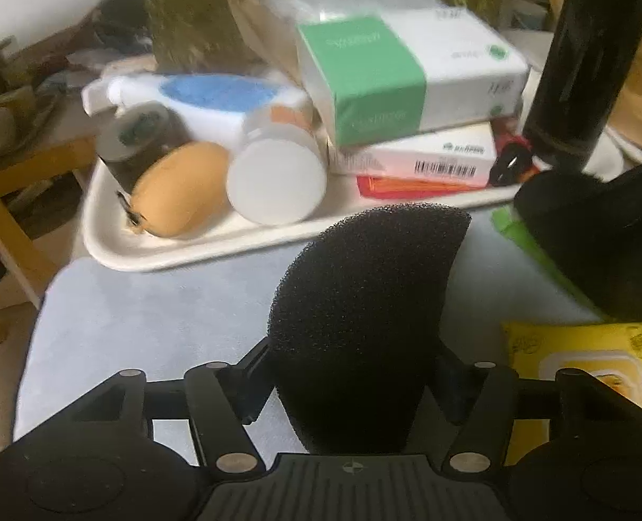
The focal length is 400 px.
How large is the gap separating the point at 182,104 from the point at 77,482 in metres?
0.261

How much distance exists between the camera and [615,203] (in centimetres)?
11.7

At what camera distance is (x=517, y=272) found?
0.208 metres

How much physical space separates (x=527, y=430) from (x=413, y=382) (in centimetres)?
5.2

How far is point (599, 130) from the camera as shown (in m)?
0.239

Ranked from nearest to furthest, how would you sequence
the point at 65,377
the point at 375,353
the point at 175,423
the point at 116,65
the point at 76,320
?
the point at 375,353
the point at 175,423
the point at 65,377
the point at 76,320
the point at 116,65

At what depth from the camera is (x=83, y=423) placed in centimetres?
6.6

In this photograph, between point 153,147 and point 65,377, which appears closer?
point 65,377

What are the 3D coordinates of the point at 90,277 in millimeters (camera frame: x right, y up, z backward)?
(-149, -11, -221)

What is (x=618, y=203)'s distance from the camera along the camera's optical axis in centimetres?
11.6

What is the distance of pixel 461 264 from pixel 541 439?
0.115 metres

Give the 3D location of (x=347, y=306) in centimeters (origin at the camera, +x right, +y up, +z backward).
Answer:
(0.9, -1.6, -13.5)

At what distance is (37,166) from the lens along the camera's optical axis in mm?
481

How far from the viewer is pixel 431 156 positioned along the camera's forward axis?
232 mm

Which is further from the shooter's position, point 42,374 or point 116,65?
point 116,65

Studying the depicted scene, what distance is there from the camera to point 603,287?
0.149 m

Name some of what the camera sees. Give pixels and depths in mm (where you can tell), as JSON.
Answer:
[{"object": "black foam sponge", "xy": [372, 284]}, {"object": "black bottle", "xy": [600, 51], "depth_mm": 187}, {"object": "white tray", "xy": [106, 242], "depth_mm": 223}, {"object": "yellow wipes pack", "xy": [595, 359], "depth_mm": 141}, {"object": "black cloth", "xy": [621, 221], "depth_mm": 119}, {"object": "pale blue mat", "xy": [144, 316], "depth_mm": 203}]

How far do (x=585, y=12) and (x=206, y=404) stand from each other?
29.2 centimetres
